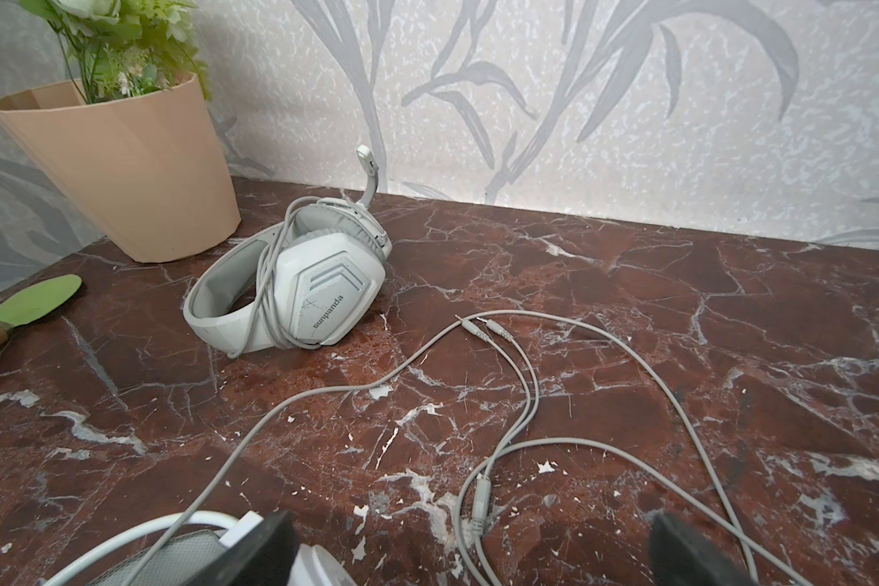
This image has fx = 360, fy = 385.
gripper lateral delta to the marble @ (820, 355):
right: 34.3 cm
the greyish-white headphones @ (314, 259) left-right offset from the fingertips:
left: 13.1 cm
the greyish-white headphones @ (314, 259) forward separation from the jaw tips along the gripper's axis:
24.9 cm
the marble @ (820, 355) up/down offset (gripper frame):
down: 9.3 cm
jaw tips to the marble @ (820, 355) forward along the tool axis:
23.1 cm
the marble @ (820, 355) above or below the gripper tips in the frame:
above
